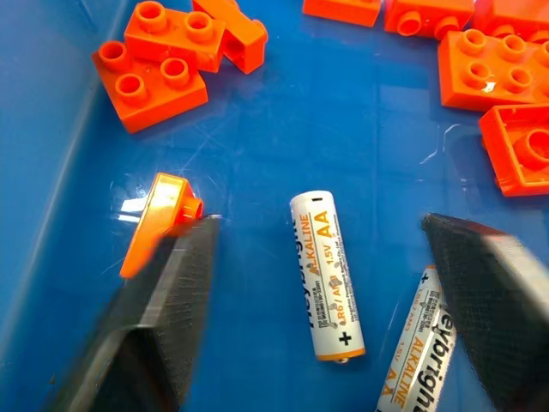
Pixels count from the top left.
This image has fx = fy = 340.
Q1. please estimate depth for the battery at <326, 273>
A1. 10.1 centimeters

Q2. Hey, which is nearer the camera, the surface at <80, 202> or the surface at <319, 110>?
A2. the surface at <80, 202>

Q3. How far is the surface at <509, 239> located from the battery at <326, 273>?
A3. 4.7 centimeters

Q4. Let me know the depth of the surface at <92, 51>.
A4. 12.6 centimeters

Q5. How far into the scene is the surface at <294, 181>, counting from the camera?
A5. 12.6 centimeters

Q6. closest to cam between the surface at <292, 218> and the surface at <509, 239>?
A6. the surface at <509, 239>

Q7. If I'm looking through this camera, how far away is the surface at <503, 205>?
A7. 12.7 centimeters

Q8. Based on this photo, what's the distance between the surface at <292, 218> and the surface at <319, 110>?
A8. 5.1 centimeters

